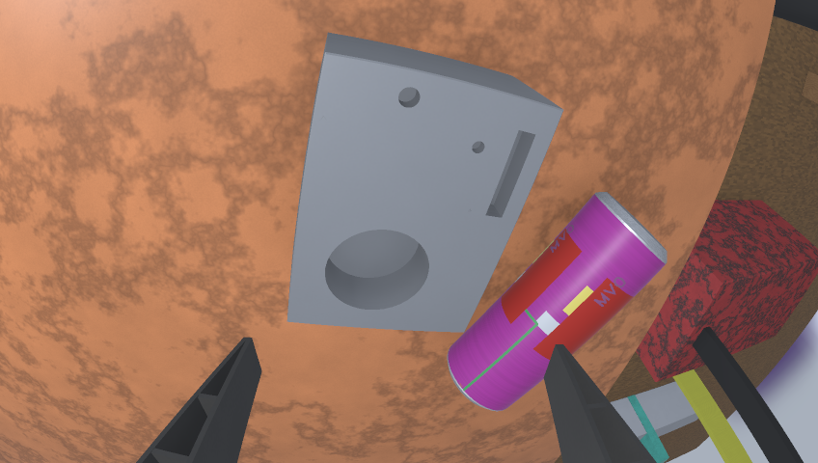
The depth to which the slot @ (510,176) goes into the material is 0.9cm.
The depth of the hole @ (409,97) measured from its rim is 0.6cm.
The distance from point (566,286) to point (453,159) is 9.7cm.
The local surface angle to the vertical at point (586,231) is 3°.
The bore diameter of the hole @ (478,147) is 0.4cm.
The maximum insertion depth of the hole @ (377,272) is 2.0cm.
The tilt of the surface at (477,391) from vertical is 49°.
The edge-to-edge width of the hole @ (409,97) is 0.6cm.
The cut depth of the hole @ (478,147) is 0.4cm.
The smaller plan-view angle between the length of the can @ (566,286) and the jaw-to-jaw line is 57°.
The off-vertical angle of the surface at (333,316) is 90°.
